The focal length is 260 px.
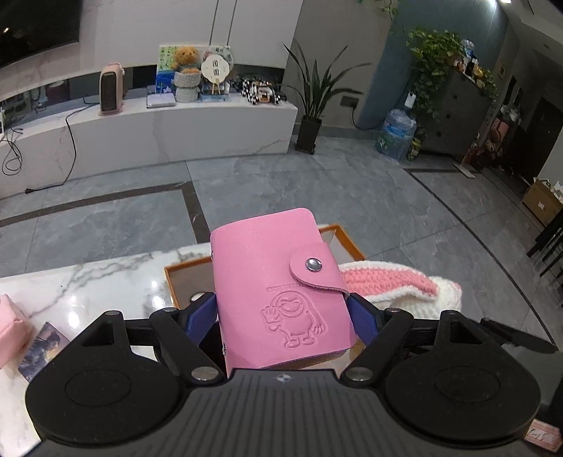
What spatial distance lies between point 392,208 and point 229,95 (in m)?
1.128

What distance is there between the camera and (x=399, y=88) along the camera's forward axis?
1864mm

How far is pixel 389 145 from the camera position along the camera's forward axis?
1875mm

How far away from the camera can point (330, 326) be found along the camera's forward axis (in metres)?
0.125

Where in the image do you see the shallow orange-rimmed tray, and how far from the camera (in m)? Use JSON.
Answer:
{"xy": [347, 243], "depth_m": 0.316}

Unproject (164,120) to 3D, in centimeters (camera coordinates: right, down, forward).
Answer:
(-56.8, -55.0, 108.7)

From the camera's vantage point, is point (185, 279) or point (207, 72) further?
point (207, 72)

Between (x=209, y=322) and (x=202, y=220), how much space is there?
0.943 meters

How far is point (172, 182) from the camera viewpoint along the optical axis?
1149 mm

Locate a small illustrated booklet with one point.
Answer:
(42, 346)

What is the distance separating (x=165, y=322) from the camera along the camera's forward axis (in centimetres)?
8.7

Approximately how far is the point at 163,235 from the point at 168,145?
0.546 m

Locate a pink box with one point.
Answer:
[9,330]

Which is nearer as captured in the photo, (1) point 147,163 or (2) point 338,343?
(2) point 338,343

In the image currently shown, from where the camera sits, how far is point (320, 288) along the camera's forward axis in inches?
5.39

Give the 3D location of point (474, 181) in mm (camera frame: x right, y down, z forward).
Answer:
(2142, -600, 2333)

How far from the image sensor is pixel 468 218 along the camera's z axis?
63.38 inches

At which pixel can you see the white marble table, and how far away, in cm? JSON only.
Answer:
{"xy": [106, 281], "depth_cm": 31.2}

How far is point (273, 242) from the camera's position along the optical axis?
15.6 centimetres

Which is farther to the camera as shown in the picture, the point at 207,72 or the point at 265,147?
the point at 265,147

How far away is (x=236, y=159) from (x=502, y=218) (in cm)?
242.4
